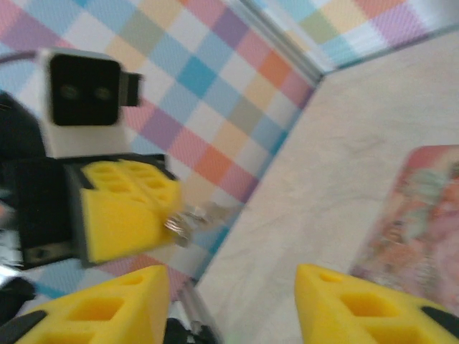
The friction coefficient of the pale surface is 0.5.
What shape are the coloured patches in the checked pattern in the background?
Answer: The coloured patches are squares, which look tilted like diamonds from this angle.
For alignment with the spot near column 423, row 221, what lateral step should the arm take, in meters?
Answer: 0.190 meters to the right.
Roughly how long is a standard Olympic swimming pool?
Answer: About 50 metres.
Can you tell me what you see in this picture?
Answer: I see yellow gripper fingers at the bottom edge, another yellow and black gripper on the left holding something small and shiny, a pale surface with a reddish patterned item on it, and a pastel checked pattern behind.
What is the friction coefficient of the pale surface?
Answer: It is 0.5.
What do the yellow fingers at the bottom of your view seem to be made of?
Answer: They seem to be made of plastic.
